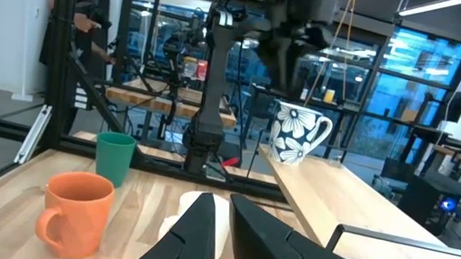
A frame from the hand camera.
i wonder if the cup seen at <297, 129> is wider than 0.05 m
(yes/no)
yes
